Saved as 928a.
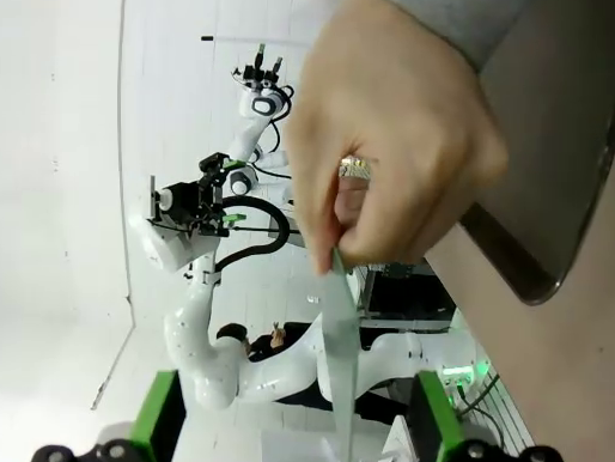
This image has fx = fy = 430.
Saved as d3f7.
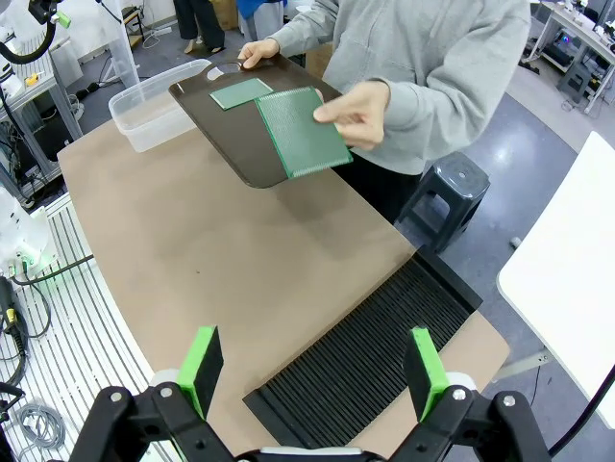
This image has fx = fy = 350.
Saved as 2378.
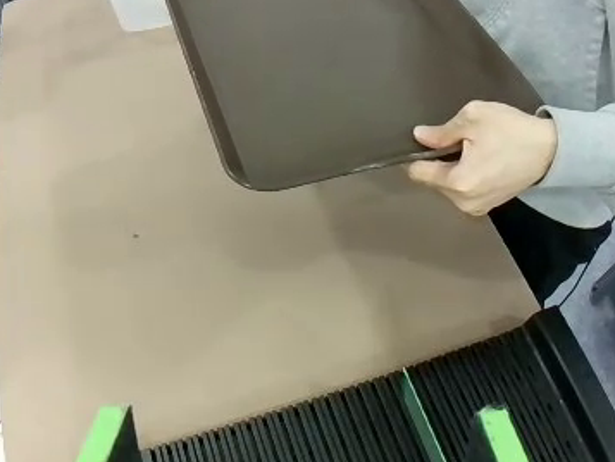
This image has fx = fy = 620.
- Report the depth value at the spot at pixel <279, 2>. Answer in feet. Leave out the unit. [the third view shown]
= 2.0
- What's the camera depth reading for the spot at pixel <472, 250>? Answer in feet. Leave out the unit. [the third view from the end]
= 2.6
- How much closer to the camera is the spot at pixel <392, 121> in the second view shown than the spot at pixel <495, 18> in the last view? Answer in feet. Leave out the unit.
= 0.6
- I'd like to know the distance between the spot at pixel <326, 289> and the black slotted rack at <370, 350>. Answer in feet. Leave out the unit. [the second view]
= 0.5
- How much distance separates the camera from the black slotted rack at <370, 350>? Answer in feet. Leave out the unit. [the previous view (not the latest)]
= 2.0
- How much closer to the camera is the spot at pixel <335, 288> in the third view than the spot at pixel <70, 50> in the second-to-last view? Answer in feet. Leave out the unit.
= 4.7
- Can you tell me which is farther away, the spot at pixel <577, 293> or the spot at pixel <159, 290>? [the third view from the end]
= spot at pixel <159, 290>
